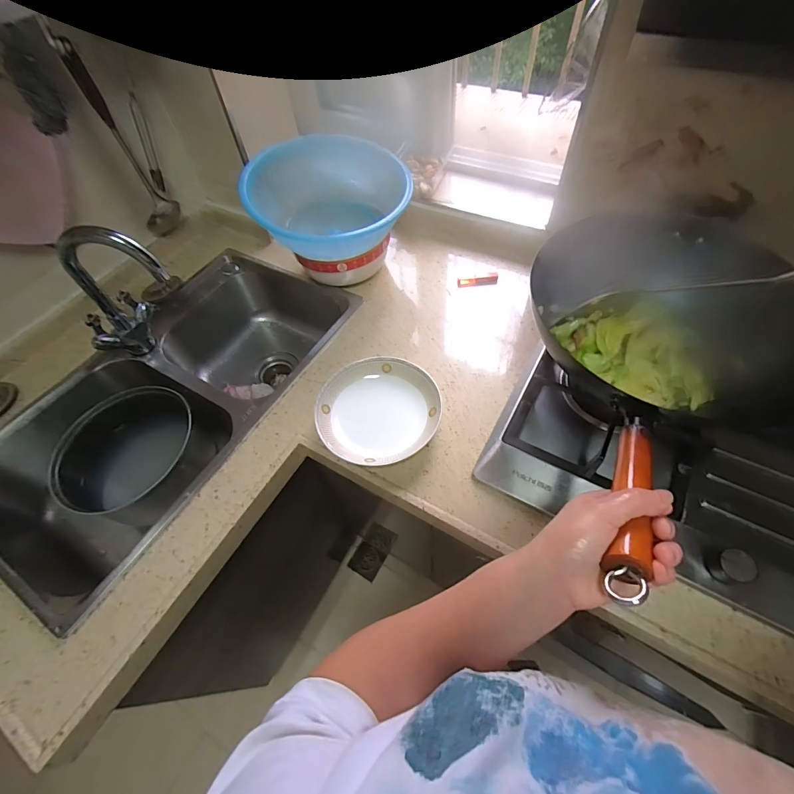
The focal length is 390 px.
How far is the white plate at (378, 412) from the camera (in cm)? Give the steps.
Edges: (314, 411), (441, 411)
Real size ≈ 19.6 cm
Size in the image = 441 − 314 = 127 px
Depth = focal length × real size ÷ size in the image = 390 × 19.6 ÷ 127 = 60.2 cm
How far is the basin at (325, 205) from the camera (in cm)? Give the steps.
Edges: (239, 198), (412, 198)
Real size ≈ 33.5 cm
Size in the image = 412 − 239 = 173 px
Depth = focal length × real size ÷ size in the image = 390 × 33.5 ÷ 173 = 75.5 cm
